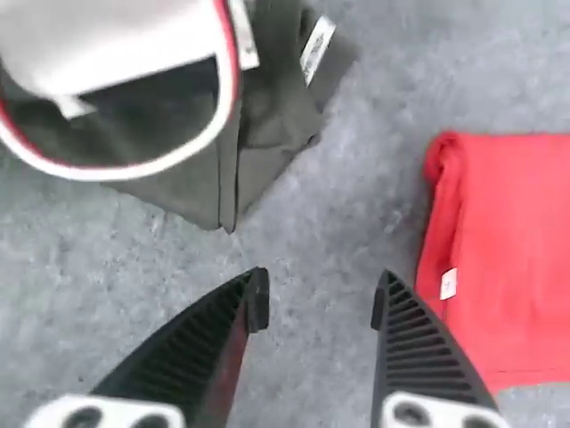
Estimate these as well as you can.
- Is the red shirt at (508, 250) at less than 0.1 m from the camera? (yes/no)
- no
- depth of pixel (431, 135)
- 0.256 m
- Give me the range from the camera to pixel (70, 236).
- 0.207 m
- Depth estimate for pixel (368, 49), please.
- 0.242 m
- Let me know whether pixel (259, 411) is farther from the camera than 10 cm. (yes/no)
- yes
